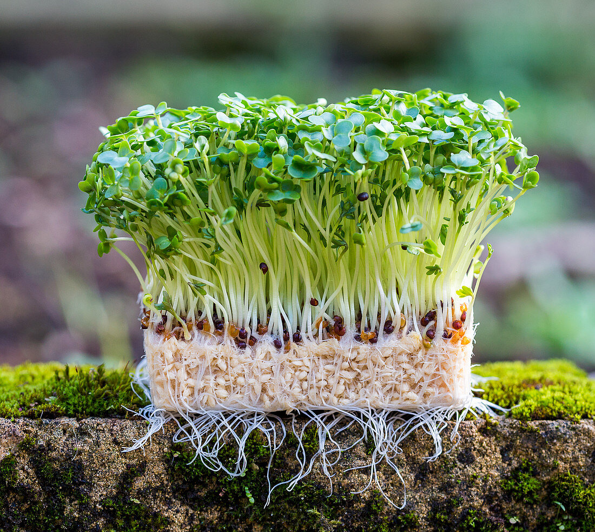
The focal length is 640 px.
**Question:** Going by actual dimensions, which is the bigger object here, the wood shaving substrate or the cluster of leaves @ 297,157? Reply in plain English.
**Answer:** The cluster of leaves, in real size.

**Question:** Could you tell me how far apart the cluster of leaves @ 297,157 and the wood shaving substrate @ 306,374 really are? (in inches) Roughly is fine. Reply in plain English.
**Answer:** roughly 2 inches

